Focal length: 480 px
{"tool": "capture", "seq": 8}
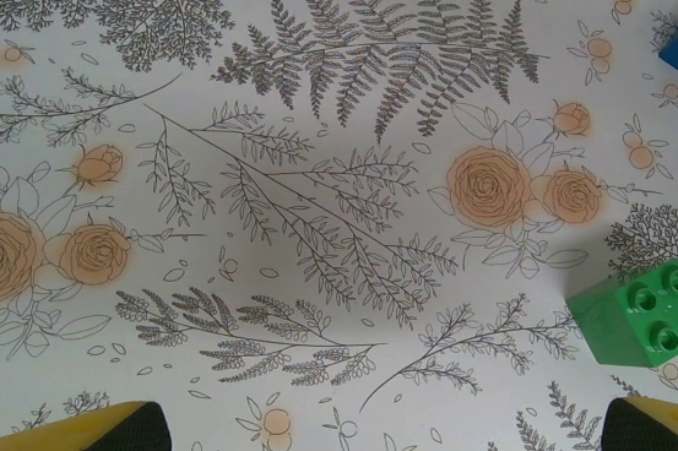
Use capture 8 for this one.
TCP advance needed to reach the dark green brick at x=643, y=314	79mm
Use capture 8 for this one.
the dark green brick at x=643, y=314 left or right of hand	right
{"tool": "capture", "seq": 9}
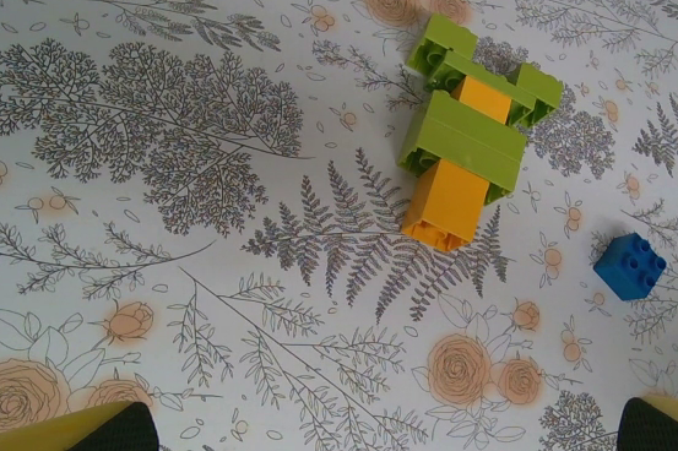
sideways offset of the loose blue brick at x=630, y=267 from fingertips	160mm right
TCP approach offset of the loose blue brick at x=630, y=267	200mm
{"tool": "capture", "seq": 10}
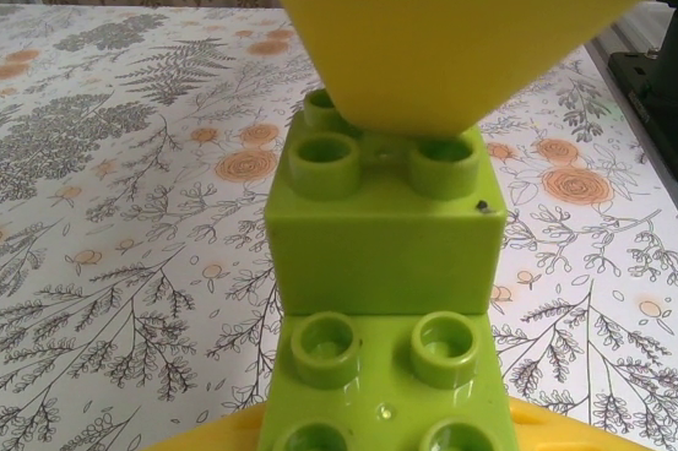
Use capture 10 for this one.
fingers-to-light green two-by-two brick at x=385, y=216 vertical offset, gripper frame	49mm up
